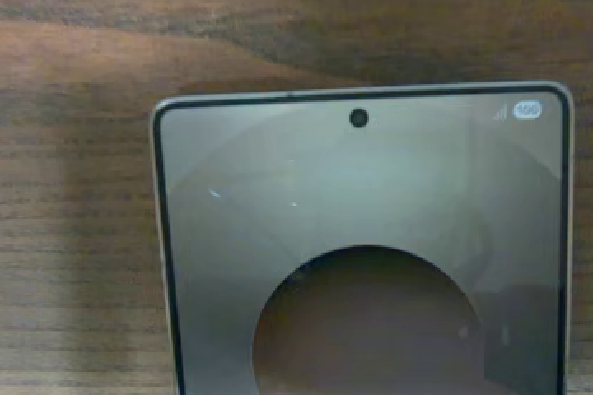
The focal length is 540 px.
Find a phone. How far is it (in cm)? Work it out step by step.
Pixel: (364, 206)
Endpoints: (171, 330), (567, 324)
Apparent span = sqrt((567 - 171)**2 + (330 - 324)**2) = 396 px
Physical span ~ 7.4 cm
Distance = focal length * physical span / apparent span = 540 * 7.4 / 396 = 10.1 cm
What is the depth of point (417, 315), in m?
0.099
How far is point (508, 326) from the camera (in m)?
0.100
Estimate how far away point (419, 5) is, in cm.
10.3
